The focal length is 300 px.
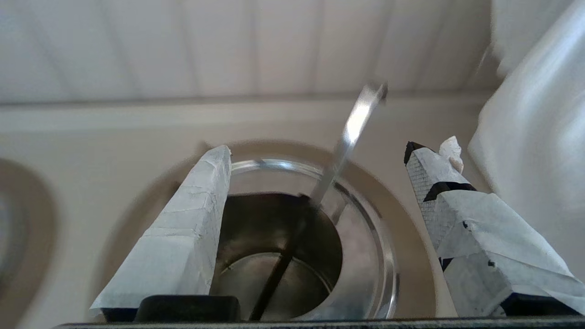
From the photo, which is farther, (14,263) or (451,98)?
(451,98)

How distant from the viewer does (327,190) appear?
33.3 centimetres

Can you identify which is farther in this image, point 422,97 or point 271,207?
point 422,97

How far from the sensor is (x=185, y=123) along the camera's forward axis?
40.8cm

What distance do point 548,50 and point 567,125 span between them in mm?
58

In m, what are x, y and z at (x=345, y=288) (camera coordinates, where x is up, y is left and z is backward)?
(-0.112, -0.046, -0.267)

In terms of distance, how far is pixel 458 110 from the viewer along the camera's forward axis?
45.1 centimetres

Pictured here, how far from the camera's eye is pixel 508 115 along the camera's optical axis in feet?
0.800

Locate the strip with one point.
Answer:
(351,132)

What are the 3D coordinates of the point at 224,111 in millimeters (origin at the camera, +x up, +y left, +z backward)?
(75, 97, -408)

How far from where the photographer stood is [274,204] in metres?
0.323

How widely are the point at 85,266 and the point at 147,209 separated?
74 mm

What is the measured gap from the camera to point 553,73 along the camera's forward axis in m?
0.222

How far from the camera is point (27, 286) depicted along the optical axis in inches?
10.11

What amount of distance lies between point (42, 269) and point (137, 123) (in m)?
0.202

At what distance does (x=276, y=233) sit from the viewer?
0.311 meters

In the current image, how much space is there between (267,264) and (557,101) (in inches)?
11.00
